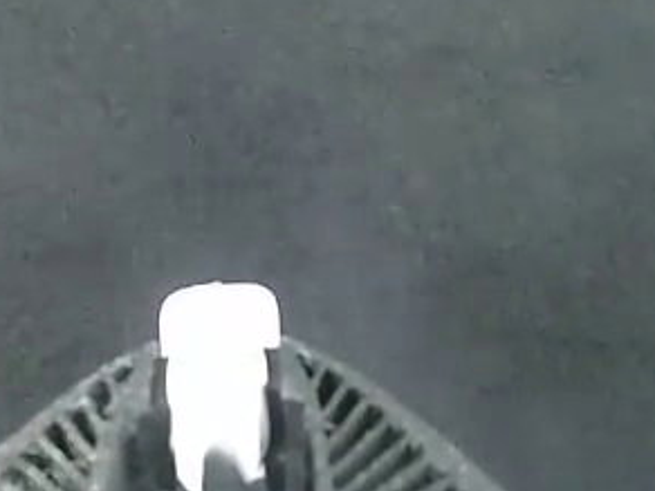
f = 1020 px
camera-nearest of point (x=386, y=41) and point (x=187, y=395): Point (x=187, y=395).
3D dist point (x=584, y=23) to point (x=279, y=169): 90 millimetres.
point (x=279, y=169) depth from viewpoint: 252 millimetres.
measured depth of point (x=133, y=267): 241 millimetres.
